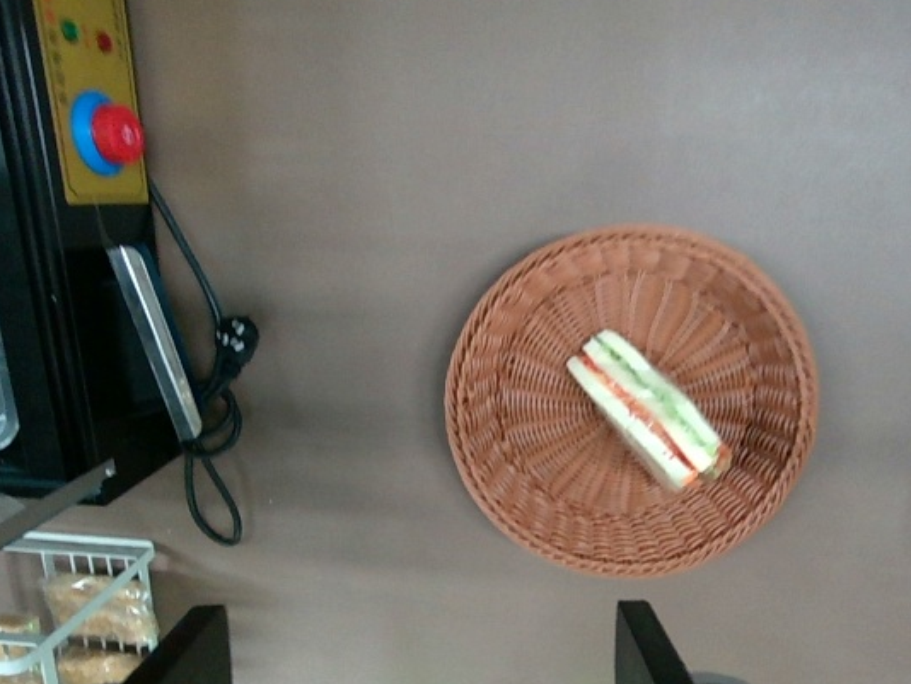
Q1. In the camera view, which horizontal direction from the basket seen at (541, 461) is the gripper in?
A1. left

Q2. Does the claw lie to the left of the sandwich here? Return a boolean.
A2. true

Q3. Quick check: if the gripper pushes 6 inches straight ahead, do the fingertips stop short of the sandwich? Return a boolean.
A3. true

